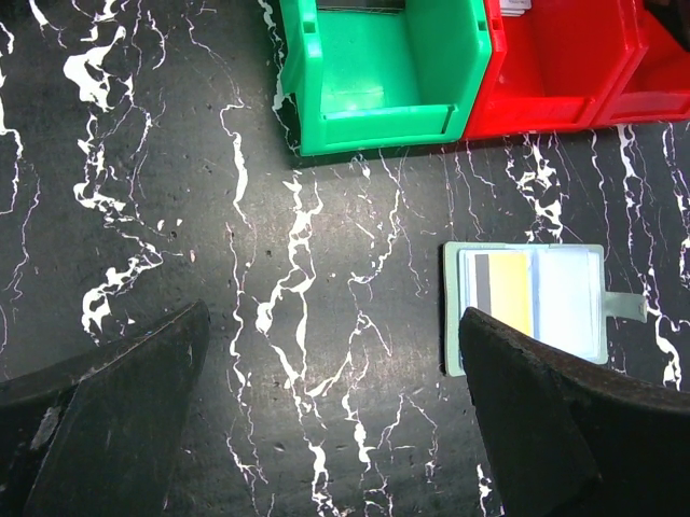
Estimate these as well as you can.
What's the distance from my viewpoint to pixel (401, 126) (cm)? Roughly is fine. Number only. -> 29
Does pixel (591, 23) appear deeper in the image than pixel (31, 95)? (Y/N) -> Y.
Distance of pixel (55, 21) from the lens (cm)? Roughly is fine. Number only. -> 27
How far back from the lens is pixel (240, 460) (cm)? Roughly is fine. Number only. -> 28
